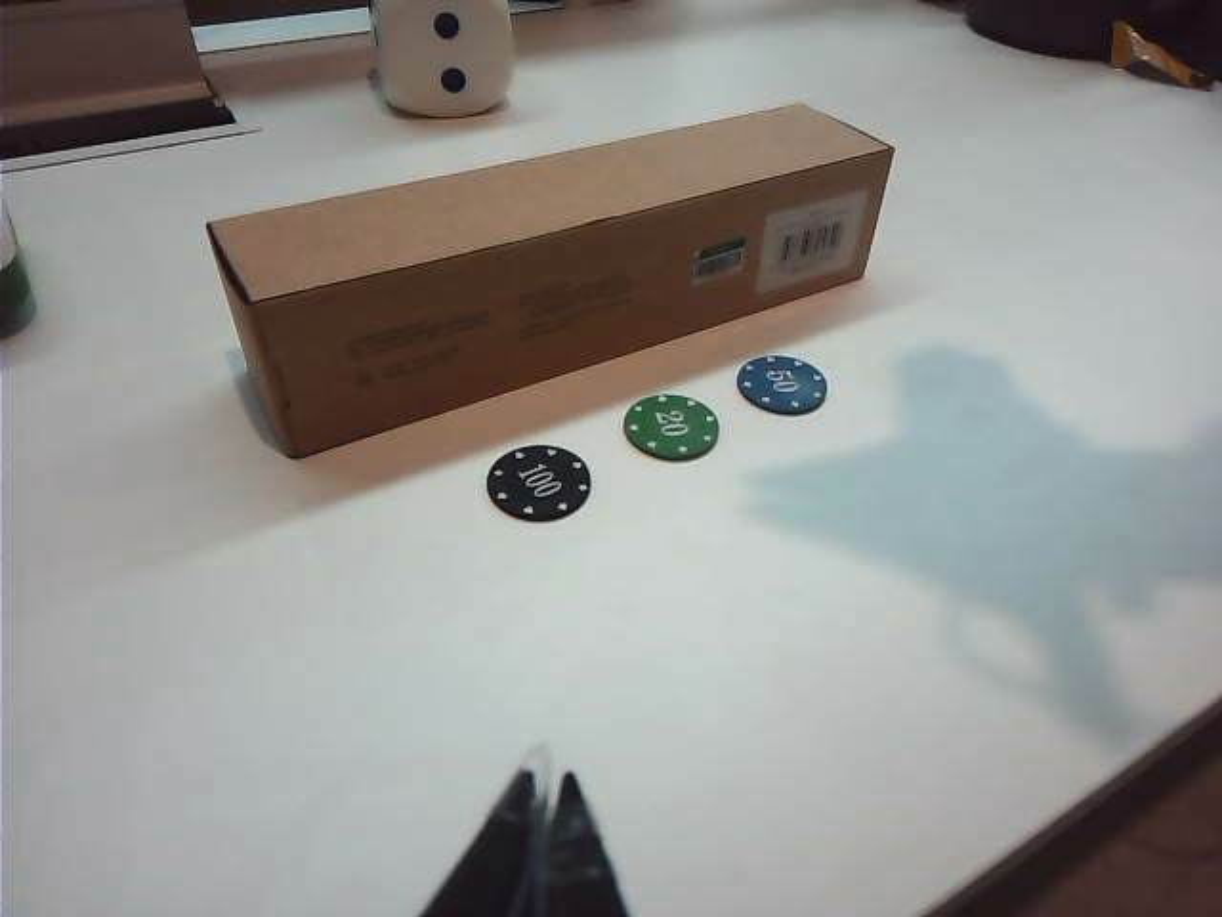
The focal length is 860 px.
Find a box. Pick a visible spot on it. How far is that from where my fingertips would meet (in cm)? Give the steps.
Where the fingertips would meet: at (542, 808), depth: about 9.5 cm
Box: at (401, 304), depth: about 31.0 cm
Forward = object depth - fingertip depth = 31.0 - 9.5 = 21.5 cm
Right of the fingertips: about -7.1 cm
Down from the fingertips: about -9.4 cm
Total distance = sqrt(forward^2 + right^2 + down^2) = sqrt(21.5^2 + (-7.1)^2 + (-9.4)^2) = 24.5 cm
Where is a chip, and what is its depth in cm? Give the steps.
Location: (537, 482)
Edge pixels: (487, 483), (590, 483)
Size in pixels = 590 - 487 = 103 px
Actual size: about 3.8 cm
Depth = focal length * actual size / size in pixels = 860 * 3.8 / 103 = 31.7 cm
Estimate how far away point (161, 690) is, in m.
0.251
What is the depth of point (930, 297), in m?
0.431
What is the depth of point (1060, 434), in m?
0.356
